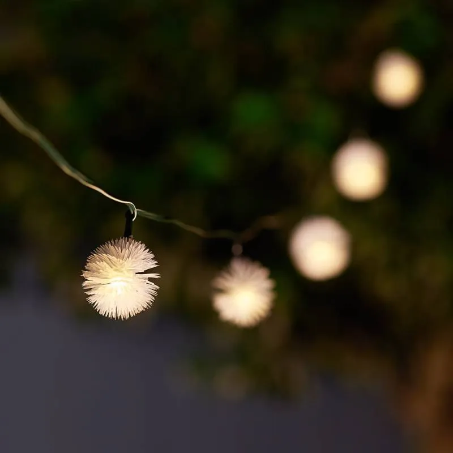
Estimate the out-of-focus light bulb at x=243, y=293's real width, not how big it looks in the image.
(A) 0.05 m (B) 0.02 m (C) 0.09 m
(A) 0.05 m
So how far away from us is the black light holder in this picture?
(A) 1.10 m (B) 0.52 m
(B) 0.52 m
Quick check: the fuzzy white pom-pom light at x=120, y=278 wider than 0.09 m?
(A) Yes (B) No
(B) No
